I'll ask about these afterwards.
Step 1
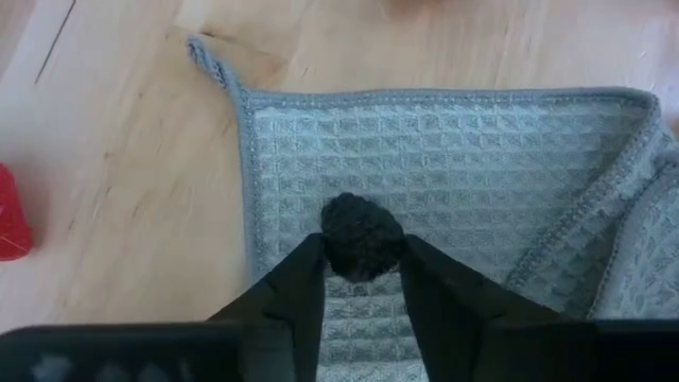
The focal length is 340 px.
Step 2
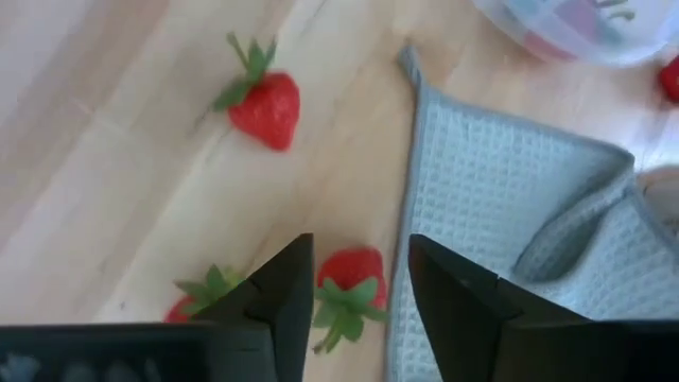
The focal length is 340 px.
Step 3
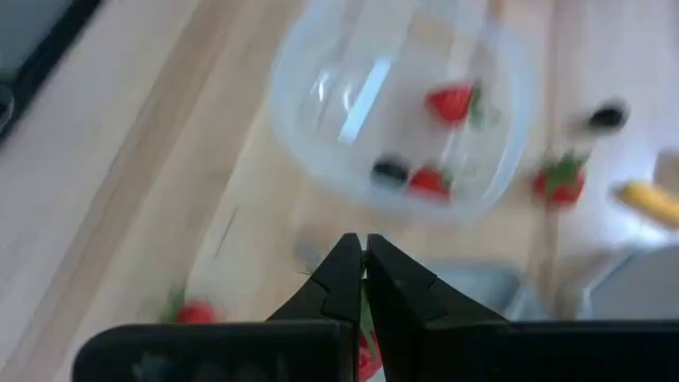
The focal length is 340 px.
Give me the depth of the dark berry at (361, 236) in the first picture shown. 9.8 centimetres
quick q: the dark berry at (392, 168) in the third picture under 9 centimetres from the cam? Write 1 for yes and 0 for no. 0
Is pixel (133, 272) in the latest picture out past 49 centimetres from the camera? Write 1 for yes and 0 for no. 0
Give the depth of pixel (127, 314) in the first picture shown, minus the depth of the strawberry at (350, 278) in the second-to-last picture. -5.8 centimetres
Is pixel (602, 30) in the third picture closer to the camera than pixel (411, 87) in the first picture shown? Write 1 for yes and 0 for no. 0
